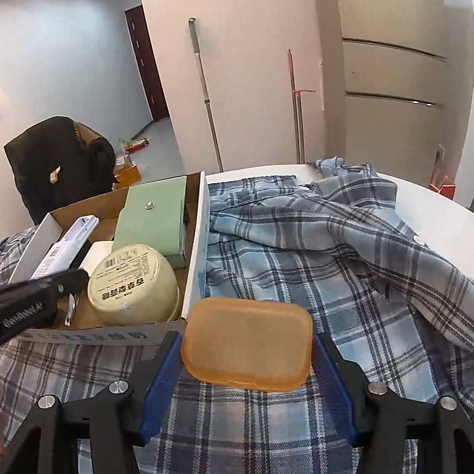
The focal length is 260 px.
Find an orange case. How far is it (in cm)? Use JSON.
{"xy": [254, 345], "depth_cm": 11.1}
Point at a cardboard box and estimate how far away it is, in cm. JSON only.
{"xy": [87, 329], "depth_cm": 16.3}
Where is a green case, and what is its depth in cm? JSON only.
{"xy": [150, 218], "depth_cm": 23.4}
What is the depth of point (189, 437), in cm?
14.1
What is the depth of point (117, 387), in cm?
7.2
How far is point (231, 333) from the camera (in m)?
0.11
